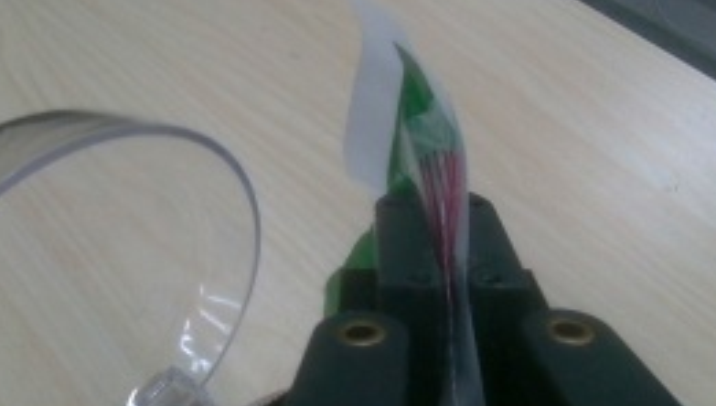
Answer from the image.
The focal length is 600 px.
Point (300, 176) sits 32 centimetres from the camera.
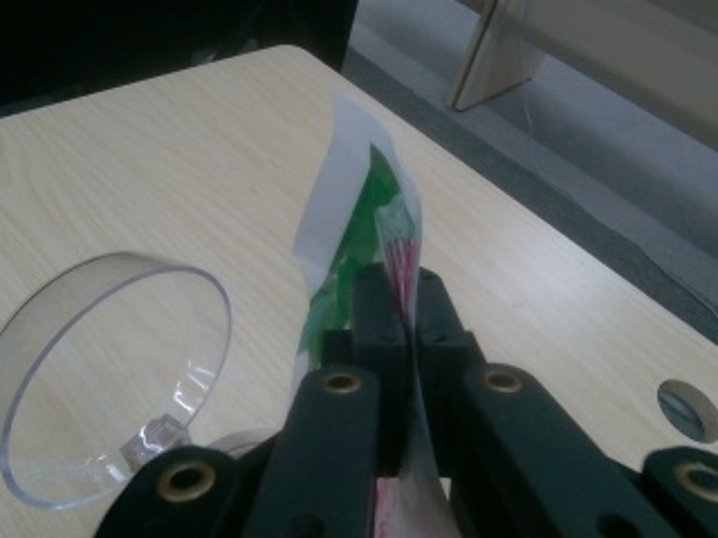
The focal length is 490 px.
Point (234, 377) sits 30 centimetres from the camera.
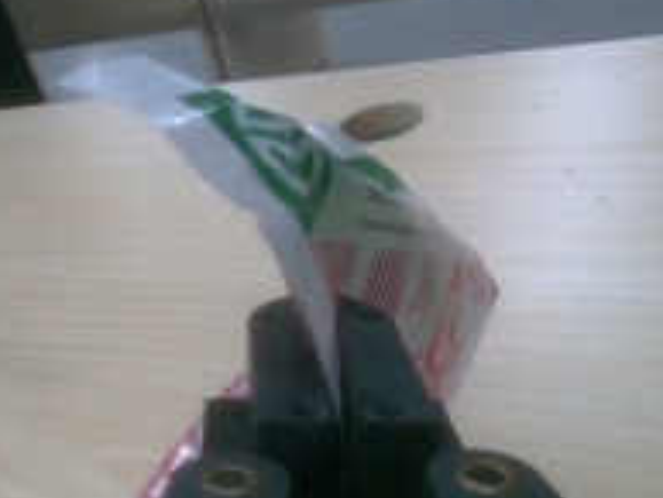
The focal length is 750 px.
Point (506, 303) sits 29 centimetres from the camera.
